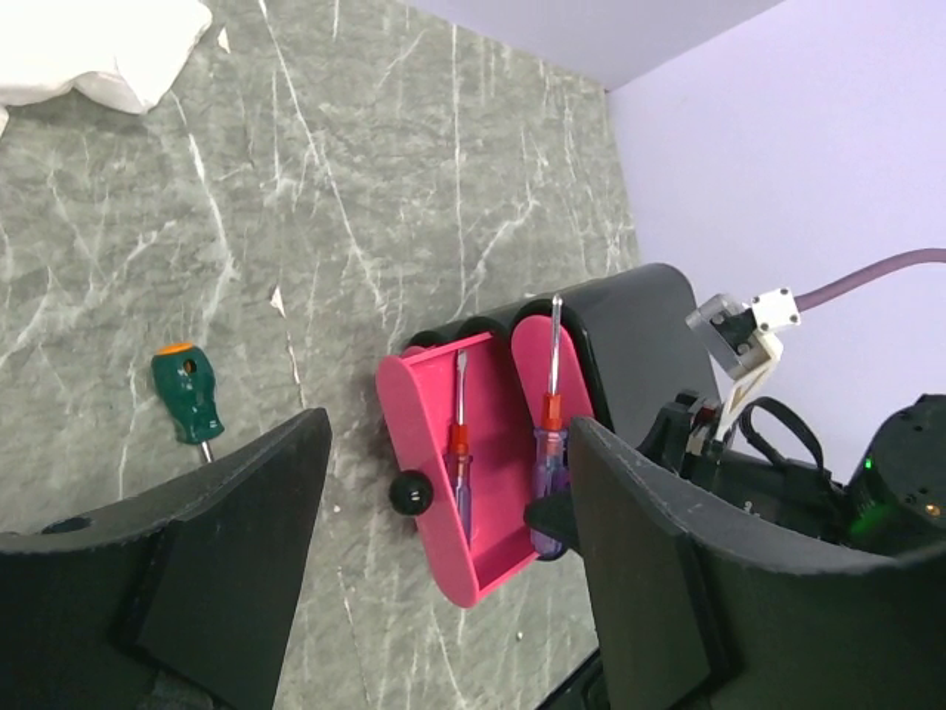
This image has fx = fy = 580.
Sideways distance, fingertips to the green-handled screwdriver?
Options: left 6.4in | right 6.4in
left 6.4in
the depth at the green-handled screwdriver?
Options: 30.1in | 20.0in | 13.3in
13.3in
